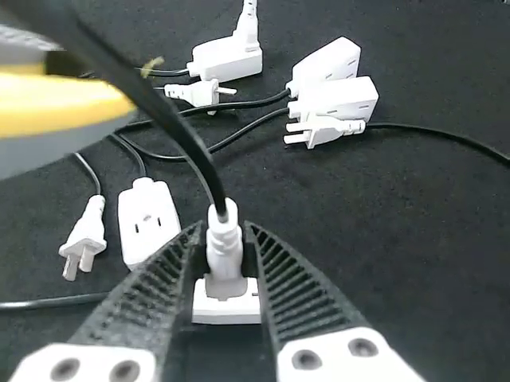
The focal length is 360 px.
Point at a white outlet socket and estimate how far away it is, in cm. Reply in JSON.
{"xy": [147, 219], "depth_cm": 19.8}
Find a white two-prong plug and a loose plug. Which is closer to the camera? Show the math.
White two-prong plug: at (223, 243), depth ≈ 11.0 cm
Loose plug: at (82, 238), depth ≈ 19.3 cm
Compare the depths: 11.0 < 19.3
Answer: white two-prong plug
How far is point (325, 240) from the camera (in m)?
0.21
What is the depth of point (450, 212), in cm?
21.4
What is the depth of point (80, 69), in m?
0.15
